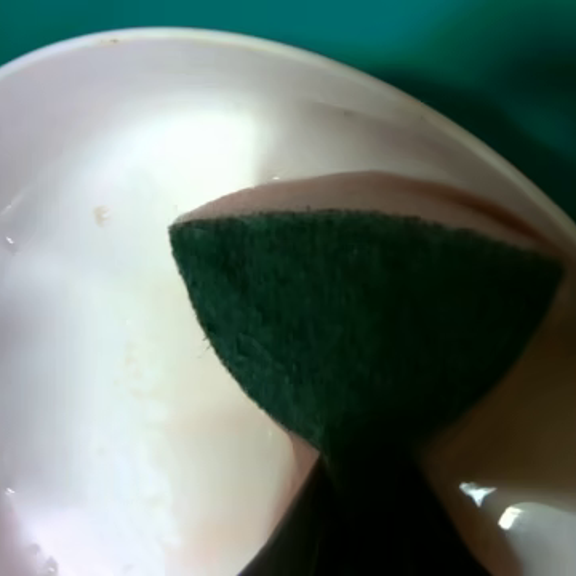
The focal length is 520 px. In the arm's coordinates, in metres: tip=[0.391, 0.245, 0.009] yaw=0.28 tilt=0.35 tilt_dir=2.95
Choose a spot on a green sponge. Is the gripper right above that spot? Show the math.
Green sponge: pixel (362, 320)
Spot straight below the gripper: (382, 442)
Gap right in the image ≈ 0.003 m
Gap up in the image ≈ 0.035 m
Image right, in the arm's axes = (cos(yaw), sin(yaw)) = (cos(0.28), sin(0.28)) = (0.961, 0.276)
Image up, in the arm's axes = (-sin(yaw), cos(yaw)) = (-0.276, 0.961)
Move = gap right * image right + gap up * image up = 0.003 * (0.961, 0.276) + 0.035 * (-0.276, 0.961) = (-0.007, 0.034) m
Goal = tip + move = (0.391, 0.245) + (-0.007, 0.034) = (0.384, 0.279) m
Distance to move = sqrt((-0.007)^2 + 0.034^2) = 0.035 m
Lined up (within 0.02 m)? 0.035 >= 0.02, so no
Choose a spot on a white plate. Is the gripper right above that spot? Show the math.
White plate: pixel (66, 320)
Spot straight below the gripper: (382, 442)
Gap right in the image ≈ -0.080 m
Gap up in the image ≈ 0.018 m
Image right, in the arm's axes = (cos(yaw), sin(yaw)) = (cos(0.28), sin(0.28)) = (0.961, 0.276)
Image up, in the arm's axes = (-sin(yaw), cos(yaw)) = (-0.276, 0.961)
Move = gap right * image right + gap up * image up = -0.080 * (0.961, 0.276) + 0.018 * (-0.276, 0.961) = (-0.082, -0.005) m
Goal = tip + move = (0.391, 0.245) + (-0.082, -0.005) = (0.309, 0.240) m
Distance to move = sqrt((-0.082)^2 + (-0.005)^2) = 0.082 m
Lined up (within 0.02 m)? 0.082 >= 0.02, so no
